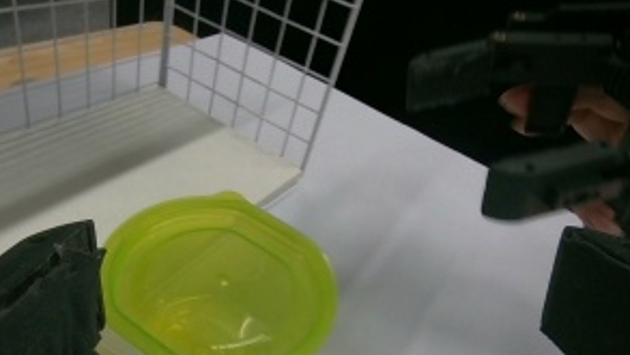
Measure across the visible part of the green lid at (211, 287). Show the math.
Real size ≈ 10.0 cm
Opposite edges: (121, 227), (311, 354)
Size in the image = √((311 - 121)² + (354 - 227)²) = 229 px
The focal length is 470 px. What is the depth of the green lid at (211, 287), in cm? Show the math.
Distance = focal length × real size / size in the image = 470 × 10.0 / 229 = 20.5 cm
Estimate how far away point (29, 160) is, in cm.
29.7
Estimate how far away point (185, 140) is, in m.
0.360
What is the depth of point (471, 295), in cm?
33.4
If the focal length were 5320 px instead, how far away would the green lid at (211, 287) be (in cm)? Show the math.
Distance = focal length × real size / size in the image = 5320 × 10.0 / 229 = 232.3 cm
